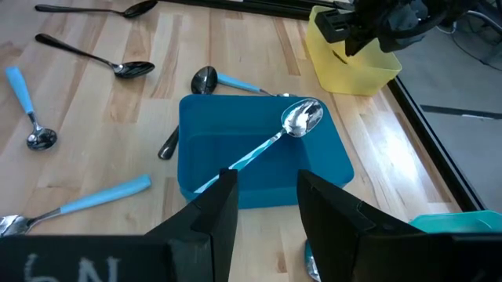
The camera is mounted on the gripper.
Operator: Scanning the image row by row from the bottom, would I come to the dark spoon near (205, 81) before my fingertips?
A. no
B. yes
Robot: A. no
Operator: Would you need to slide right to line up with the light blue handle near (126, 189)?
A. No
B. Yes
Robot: A. No
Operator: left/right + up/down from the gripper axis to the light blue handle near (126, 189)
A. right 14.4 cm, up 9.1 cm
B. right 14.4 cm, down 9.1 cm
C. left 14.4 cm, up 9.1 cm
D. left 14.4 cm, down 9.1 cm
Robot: D. left 14.4 cm, down 9.1 cm
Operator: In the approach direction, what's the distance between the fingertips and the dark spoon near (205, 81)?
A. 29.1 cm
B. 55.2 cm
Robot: A. 29.1 cm
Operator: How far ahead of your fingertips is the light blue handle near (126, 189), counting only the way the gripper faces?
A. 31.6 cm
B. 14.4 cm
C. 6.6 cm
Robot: B. 14.4 cm
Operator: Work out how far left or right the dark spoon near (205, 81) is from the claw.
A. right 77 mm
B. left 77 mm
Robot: B. left 77 mm
